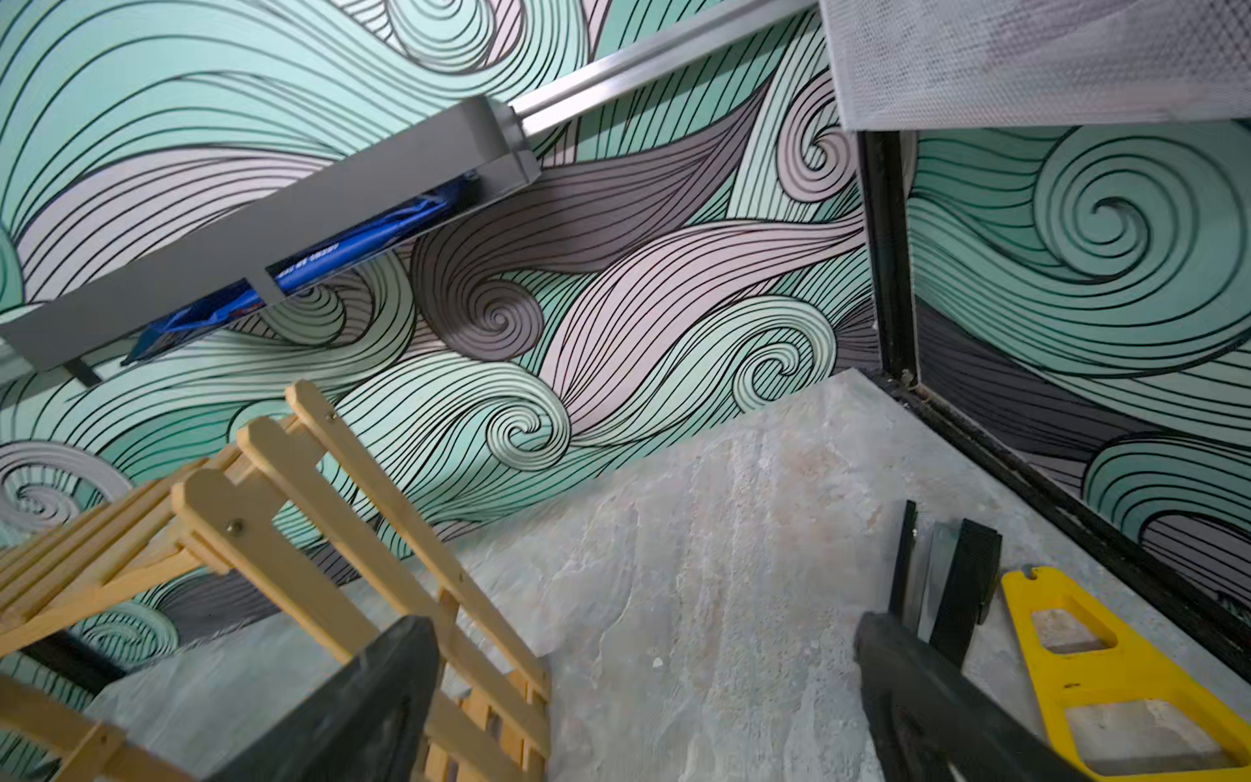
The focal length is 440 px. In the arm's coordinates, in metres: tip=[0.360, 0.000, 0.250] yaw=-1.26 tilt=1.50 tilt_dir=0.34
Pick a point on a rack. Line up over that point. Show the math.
Rack: at (236, 528)
Going straight down, the gripper lands: below the image
Error right in the image ≈ -0.164 m
Error up in the image ≈ 0.064 m
Image right, in the arm's axes = (cos(yaw), sin(yaw)) = (cos(-1.26), sin(-1.26)) = (0.306, -0.952)
Image up, in the arm's axes = (-sin(yaw), cos(yaw)) = (0.952, 0.306)
Move = error right × image right + error up × image up = -0.164 × (0.306, -0.952) + 0.064 × (0.952, 0.306) = (0.011, 0.176) m
Goal = tip + move = (0.360, 0.000) + (0.011, 0.176) = (0.371, 0.176) m
Distance to move = √(0.011² + 0.176²) = 0.176 m
Lined up to begin with (within 0.02 m)? 0.176 ≥ 0.02, so no
